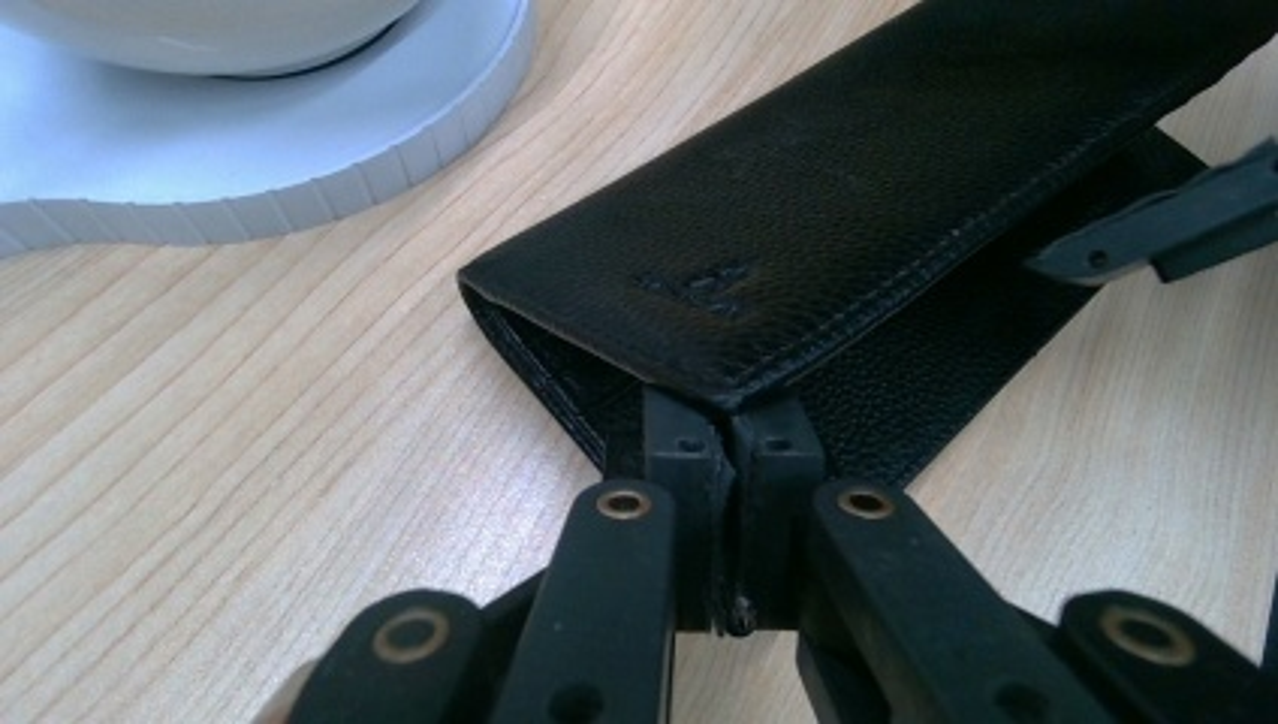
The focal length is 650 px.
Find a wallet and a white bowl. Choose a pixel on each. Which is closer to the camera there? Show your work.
Wallet: at (791, 263), depth ~ 9.6 cm
White bowl: at (176, 37), depth ~ 13.0 cm
Comparison: 9.6 < 13.0
Answer: wallet
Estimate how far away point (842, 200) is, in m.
0.11
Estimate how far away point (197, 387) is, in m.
0.14
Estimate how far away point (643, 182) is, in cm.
13.7
